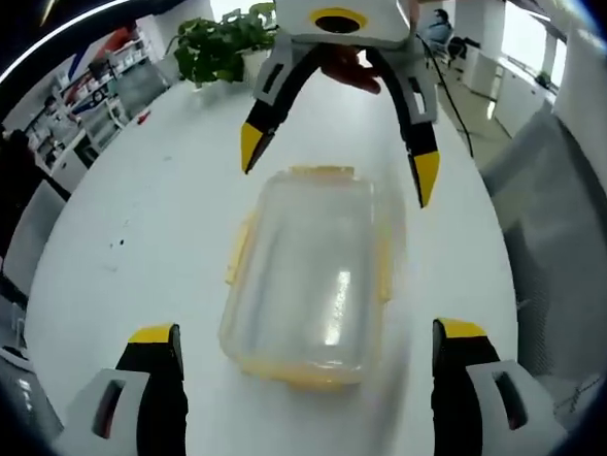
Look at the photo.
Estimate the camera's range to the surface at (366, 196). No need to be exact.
27 cm
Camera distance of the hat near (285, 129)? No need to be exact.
I can't spot any hat.
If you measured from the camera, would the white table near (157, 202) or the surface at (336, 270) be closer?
the surface at (336, 270)
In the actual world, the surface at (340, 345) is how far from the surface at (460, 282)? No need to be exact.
15 cm
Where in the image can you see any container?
(306, 274)
